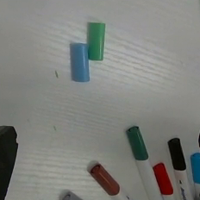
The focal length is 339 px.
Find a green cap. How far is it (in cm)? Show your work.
Location: (96, 41)
Endpoints: (96, 22), (96, 60)
Span in pixels = 60 - 22 = 38 px
True span ≈ 3.0 cm
Distance from the camera = focal length · true span / span in pixels = 339 · 3.0 / 38 = 26.8 cm
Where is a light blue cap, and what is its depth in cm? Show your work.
Location: (79, 62)
Endpoints: (79, 42), (79, 82)
Span in pixels = 82 - 42 = 40 px
True span ≈ 3.1 cm
Distance from the camera = focal length · true span / span in pixels = 339 · 3.1 / 40 = 26.3 cm
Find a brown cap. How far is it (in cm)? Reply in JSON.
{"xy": [104, 179], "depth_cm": 29.2}
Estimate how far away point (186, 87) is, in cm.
32.3
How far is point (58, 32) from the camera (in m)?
0.26
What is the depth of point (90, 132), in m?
0.29
